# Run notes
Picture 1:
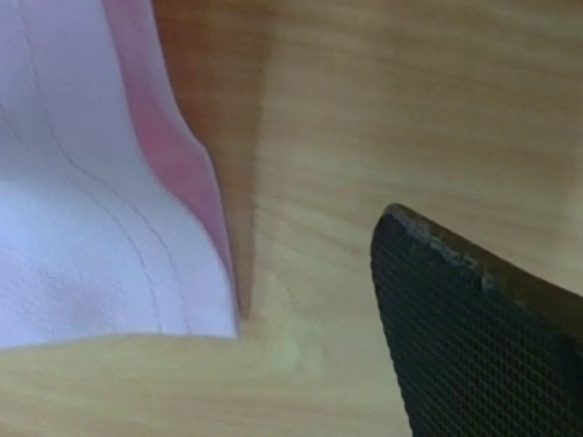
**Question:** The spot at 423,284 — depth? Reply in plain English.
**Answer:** Relative to the camera, the spot at 423,284 sits at a depth of 14.2 centimeters.

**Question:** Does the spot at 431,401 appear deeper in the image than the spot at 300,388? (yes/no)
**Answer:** no

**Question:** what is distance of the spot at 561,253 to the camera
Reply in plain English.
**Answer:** The spot at 561,253 sits 18.3 centimeters from the camera.

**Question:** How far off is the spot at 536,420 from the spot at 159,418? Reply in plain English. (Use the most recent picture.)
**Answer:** The spot at 159,418 and the spot at 536,420 sit about 12.0 centimeters from each other.

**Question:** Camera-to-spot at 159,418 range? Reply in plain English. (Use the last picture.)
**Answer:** The distance from the camera to the spot at 159,418 is 21.1 centimeters.

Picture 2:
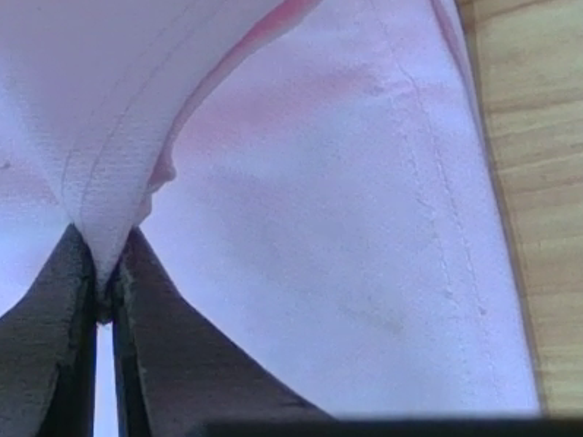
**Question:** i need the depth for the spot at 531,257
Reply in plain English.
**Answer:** From the lens, the spot at 531,257 is about 25.7 centimeters away.

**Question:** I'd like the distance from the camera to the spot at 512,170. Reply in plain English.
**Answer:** Measured from the camera, the spot at 512,170 is 24.6 centimeters away.

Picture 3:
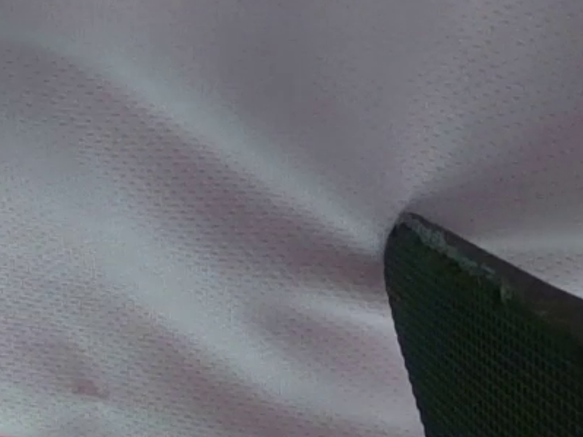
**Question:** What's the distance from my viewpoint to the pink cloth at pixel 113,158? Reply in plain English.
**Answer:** The pink cloth at pixel 113,158 is at a depth of 14.2 centimeters.

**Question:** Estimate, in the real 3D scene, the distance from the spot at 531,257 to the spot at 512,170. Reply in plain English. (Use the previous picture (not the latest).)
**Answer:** The distance of the spot at 531,257 from the spot at 512,170 is about 2.5 centimeters.

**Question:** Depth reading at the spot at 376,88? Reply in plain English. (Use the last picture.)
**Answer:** The spot at 376,88 lies at roughly 13.5 centimeters from the camera.

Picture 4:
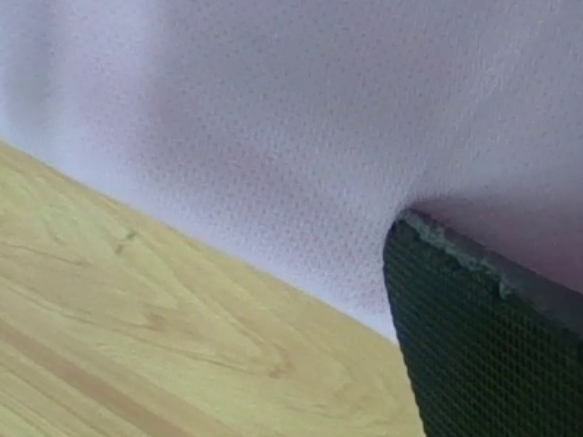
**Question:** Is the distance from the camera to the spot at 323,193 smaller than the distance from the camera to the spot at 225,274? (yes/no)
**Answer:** yes

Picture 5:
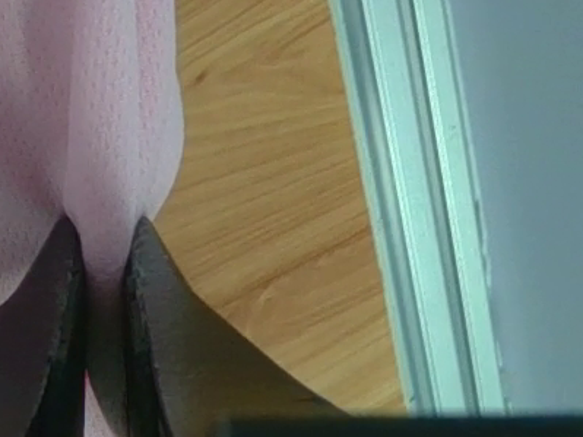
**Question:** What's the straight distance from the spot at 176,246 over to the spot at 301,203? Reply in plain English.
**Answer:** The segment joining the spot at 176,246 and the spot at 301,203 has a length of 3.0 centimeters.

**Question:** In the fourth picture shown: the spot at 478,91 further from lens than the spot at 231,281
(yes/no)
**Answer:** no

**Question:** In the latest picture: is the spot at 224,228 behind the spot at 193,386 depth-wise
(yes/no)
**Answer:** yes

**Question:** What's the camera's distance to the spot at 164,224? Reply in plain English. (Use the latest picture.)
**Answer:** The spot at 164,224 is at a depth of 18.7 centimeters.

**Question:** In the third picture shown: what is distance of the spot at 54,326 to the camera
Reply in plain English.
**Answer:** The depth of the spot at 54,326 is 16.6 centimeters.

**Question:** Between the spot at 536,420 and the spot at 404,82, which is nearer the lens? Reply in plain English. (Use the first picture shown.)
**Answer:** Checking the spot at 404,82 against the spot at 536,420, the one with less depth is the spot at 536,420.

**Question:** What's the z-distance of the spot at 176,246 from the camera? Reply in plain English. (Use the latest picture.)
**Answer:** The spot at 176,246 appears at a camera distance of 19.0 centimeters.

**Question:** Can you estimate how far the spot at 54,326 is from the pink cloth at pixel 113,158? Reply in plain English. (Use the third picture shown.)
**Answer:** As the crow flies, the pink cloth at pixel 113,158 to the spot at 54,326 is 4.0 centimeters.

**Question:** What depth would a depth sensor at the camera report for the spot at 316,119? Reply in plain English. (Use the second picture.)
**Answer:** Seen from the camera, the spot at 316,119 lies at a depth of 24.1 centimeters.

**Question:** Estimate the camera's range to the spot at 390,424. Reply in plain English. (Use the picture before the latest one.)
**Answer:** The distance between the camera and the spot at 390,424 comes out to 18.9 centimeters.

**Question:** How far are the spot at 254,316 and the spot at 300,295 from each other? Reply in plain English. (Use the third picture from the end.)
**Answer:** The Euclidean distance from the spot at 254,316 to the spot at 300,295 measures 0.9 centimeters.

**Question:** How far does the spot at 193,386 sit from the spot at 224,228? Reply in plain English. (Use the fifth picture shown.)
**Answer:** The vector from the spot at 224,228 to the spot at 193,386 has a length of 11.2 centimeters.

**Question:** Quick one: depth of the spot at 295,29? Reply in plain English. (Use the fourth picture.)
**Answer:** Judging by eye, the spot at 295,29 is 14.2 centimeters from the camera.

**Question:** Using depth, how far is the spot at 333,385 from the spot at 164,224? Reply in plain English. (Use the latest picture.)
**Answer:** A string stretched from the spot at 333,385 to the spot at 164,224 would measure 6.1 centimeters.

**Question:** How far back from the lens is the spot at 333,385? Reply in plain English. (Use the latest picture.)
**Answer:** The estimated depth of the spot at 333,385 from the camera is 22.3 centimeters.

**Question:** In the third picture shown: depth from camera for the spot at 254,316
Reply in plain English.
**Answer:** Looking through the camera, the spot at 254,316 is about 16.2 centimeters away.

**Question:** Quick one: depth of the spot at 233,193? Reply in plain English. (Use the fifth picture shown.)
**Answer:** The camera sees the spot at 233,193 at a depth of 19.4 centimeters.

